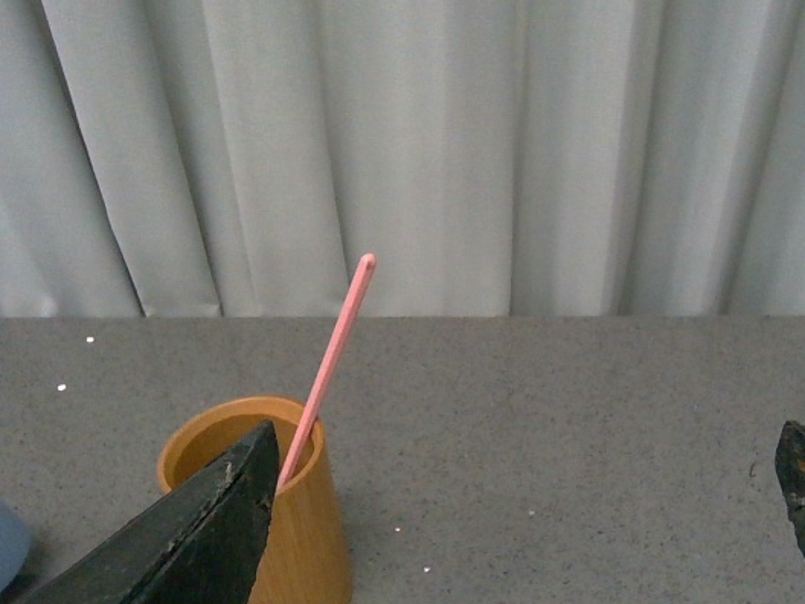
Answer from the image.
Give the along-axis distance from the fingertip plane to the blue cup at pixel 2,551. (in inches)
5.9
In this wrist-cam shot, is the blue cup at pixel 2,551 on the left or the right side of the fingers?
left
